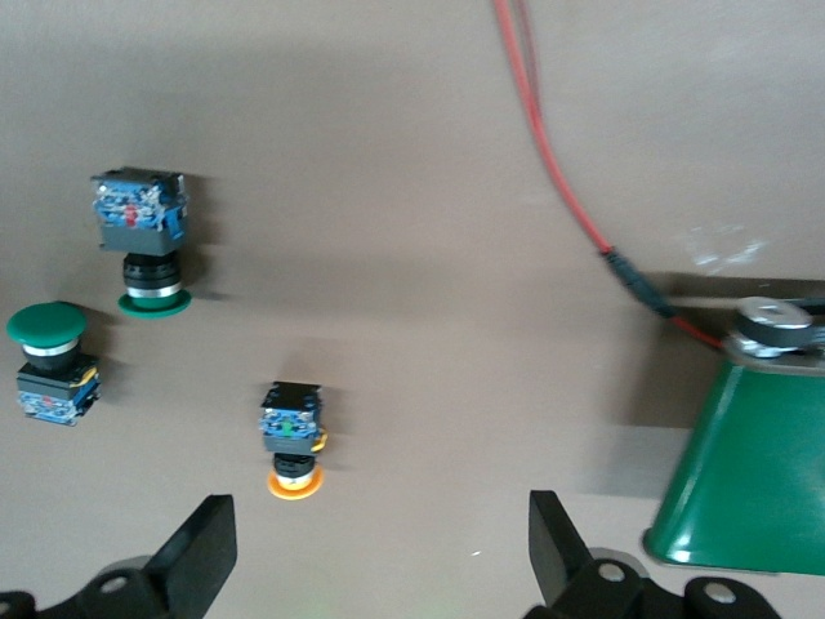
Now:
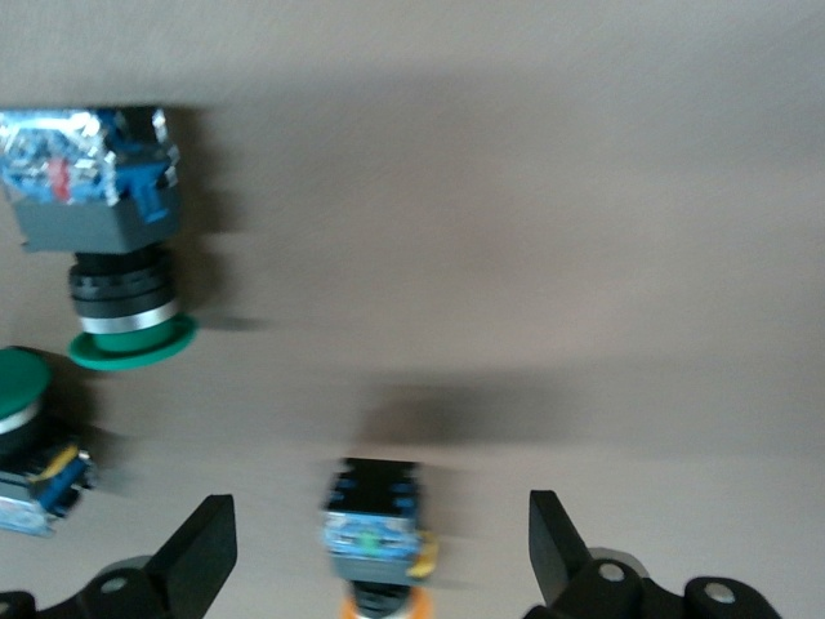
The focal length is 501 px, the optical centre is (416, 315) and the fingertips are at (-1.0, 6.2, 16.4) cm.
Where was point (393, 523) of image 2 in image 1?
[301, 415]
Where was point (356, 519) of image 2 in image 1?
[278, 412]
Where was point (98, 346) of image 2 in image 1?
[134, 303]
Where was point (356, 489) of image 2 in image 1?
[279, 397]
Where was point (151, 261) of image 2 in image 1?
[170, 258]
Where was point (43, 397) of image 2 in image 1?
[79, 335]
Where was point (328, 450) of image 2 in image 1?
[264, 376]
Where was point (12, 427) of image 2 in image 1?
[60, 352]
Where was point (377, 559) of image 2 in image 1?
[290, 438]
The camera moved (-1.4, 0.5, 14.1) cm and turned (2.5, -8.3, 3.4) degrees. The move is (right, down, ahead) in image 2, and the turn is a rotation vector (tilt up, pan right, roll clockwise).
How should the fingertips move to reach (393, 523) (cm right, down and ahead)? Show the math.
Same point in image 1: (301, 415)
Lens distortion: small
Corrected for the turn = (301, 415) rotated by (-2.5, 8.3, -3.4) degrees = (381, 440)
Disparity in y = 440 - 523 = -83 px
Pixels from centre = 440 - 315 = 125 px
Depth = (focal length × move down - pixels from centre × move ahead) / disparity = (501 × 0.5 - 125 × 14.1) / (-83) = (250.5 - 1762.5) / (-83) = -1512 / (-83) = 18.2 cm
Right of the camera = (x - centre x) × depth / focal length = (393 - 416) × 18.2 / 501 = -0.8 cm
Down from the camera = (y - centre y) × depth / focal length = (523 - 315) × 18.2 / 501 = 7.6 cm
Offset = (right, down, depth) - fingertips = (-0.8, 7.6, 18.2) - (-1.0, 6.2, 16.4) = (0.2, 1.4, 1.8) cm
Between the fingers? no
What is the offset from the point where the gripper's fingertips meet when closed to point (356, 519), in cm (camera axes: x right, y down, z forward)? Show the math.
Same point in image 1: (278, 412)
Lens distortion: small
Corrected for the turn = (278, 412) rotated by (-2.5, 8.3, -3.4) degrees = (359, 438)
Disparity in y = 438 - 519 = -81 px
Pixels from centre = 438 - 315 = 123 px
Depth = (focal length × move down - pixels from centre × move ahead) / disparity = (501 × 0.5 - 123 × 14.1) / (-81) = (250.5 - 1734.3) / (-81) = -1483.8 / (-81) = 18.3 cm
Right of the camera = (x - centre x) × depth / focal length = (356 - 416) × 18.3 / 501 = -2.2 cm
Down from the camera = (y - centre y) × depth / focal length = (519 - 315) × 18.3 / 501 = 7.5 cm
Offset = (right, down, depth) - fingertips = (-2.2, 7.5, 18.3) - (-1.0, 6.2, 16.4) = (-1.2, 1.3, 1.9) cm
Between the fingers? no
